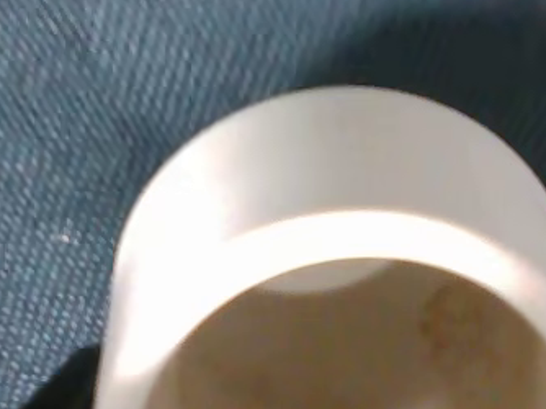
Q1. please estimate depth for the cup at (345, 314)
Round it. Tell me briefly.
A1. The cup at (345, 314) is at a depth of 13 centimetres.

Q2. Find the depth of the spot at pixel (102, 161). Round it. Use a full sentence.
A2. In camera coordinates, the spot at pixel (102, 161) has a depth of 15 centimetres.

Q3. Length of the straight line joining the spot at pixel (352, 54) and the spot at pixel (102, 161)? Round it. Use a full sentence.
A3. The distance of the spot at pixel (352, 54) from the spot at pixel (102, 161) is about 4 centimetres.

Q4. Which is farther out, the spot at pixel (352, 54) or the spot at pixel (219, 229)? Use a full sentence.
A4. As for the spot at pixel (352, 54) and the spot at pixel (219, 229), the farther away is the spot at pixel (352, 54).

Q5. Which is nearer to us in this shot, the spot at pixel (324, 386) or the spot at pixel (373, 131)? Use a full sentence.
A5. Checking the spot at pixel (324, 386) against the spot at pixel (373, 131), the one with less depth is the spot at pixel (373, 131).

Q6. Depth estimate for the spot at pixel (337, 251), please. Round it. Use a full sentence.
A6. Relative to the camera, the spot at pixel (337, 251) sits at a depth of 8 centimetres.

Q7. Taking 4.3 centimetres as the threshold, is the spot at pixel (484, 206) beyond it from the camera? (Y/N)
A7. Y

